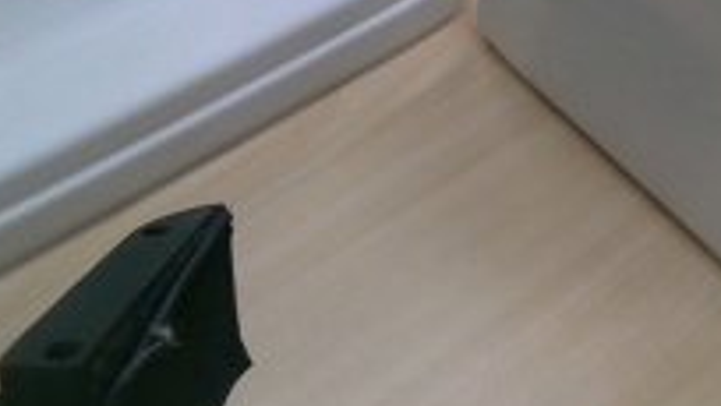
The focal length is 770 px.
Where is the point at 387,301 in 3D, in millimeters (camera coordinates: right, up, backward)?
(8, -28, -218)

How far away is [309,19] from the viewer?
0.24 meters

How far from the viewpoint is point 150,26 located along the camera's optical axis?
0.24 metres

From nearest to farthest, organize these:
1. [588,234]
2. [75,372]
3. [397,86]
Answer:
[75,372], [588,234], [397,86]

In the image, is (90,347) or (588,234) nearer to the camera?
(90,347)

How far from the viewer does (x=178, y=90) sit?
22.6cm

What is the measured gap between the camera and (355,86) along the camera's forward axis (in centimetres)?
25.8

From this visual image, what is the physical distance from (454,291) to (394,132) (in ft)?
0.19

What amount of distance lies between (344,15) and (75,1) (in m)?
0.08

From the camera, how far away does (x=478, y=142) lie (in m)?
0.25

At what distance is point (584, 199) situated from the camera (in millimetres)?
235

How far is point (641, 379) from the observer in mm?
205

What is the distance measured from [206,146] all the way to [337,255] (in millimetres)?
53

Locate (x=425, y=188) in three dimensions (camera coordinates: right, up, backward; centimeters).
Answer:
(2.1, 0.4, -23.8)

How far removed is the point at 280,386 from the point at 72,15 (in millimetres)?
131

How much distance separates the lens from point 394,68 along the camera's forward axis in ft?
0.86

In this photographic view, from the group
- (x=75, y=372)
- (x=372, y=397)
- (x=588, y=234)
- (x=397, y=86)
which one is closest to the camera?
(x=75, y=372)

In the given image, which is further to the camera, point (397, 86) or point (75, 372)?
point (397, 86)

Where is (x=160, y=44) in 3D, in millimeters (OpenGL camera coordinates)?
(-58, 47, -234)

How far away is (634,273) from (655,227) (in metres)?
0.02

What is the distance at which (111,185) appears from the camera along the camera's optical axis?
0.23m

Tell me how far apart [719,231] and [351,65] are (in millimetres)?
128

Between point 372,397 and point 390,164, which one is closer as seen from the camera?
point 372,397
